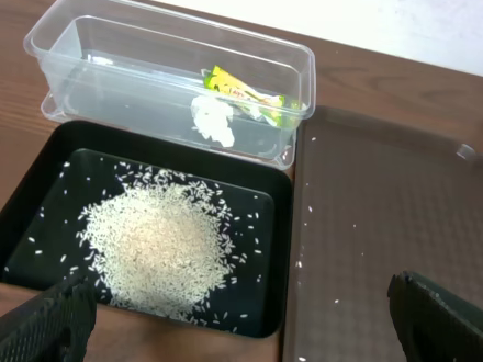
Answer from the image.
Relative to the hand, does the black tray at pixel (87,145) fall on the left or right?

left

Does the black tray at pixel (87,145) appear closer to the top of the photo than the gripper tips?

yes

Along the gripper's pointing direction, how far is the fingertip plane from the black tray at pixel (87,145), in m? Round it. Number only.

0.32

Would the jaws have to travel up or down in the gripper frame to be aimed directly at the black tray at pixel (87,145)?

down

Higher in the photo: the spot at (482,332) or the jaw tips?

the jaw tips

